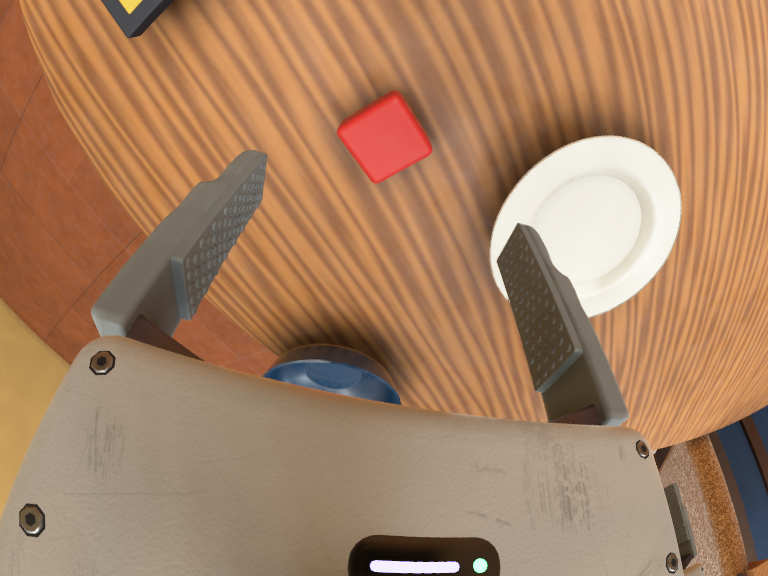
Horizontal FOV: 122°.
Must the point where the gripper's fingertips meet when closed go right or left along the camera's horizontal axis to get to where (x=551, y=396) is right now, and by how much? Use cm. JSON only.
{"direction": "right", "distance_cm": 4.9}

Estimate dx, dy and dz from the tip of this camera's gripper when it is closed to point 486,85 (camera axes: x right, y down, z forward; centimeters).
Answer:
(6.9, -10.9, 7.5)

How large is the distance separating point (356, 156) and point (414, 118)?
47 millimetres

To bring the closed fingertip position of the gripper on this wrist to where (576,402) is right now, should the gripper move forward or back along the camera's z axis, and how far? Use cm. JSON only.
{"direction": "back", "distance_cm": 5.4}

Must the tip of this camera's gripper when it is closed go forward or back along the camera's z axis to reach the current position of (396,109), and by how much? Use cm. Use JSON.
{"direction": "forward", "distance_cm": 6.8}

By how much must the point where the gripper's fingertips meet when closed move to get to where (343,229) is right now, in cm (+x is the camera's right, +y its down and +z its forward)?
(-3.7, -1.8, 16.0)

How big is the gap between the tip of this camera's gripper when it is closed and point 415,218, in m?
0.154

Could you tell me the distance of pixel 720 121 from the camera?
19.9 cm

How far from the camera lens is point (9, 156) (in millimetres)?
929

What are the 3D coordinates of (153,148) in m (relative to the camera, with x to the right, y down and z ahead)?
(-0.197, -0.119, 0.249)

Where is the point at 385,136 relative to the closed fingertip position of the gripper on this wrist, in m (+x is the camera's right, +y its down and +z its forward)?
(-0.002, -0.068, 0.080)

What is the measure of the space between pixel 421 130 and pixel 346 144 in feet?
0.167

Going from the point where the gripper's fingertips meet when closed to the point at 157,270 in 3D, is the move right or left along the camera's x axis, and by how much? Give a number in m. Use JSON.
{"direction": "left", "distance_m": 0.053}

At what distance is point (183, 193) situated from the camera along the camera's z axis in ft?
0.915

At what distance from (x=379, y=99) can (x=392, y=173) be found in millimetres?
53

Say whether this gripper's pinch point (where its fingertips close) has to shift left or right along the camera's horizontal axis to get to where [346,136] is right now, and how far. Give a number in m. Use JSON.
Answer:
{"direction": "left", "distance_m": 0.028}

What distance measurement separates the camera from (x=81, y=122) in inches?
8.82

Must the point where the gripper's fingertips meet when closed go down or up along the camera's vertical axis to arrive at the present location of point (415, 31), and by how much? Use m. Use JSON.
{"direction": "up", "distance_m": 0.137}

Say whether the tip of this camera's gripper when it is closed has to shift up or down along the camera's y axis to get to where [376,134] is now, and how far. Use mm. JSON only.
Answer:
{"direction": "up", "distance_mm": 69}

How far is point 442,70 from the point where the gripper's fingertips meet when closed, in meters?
0.141
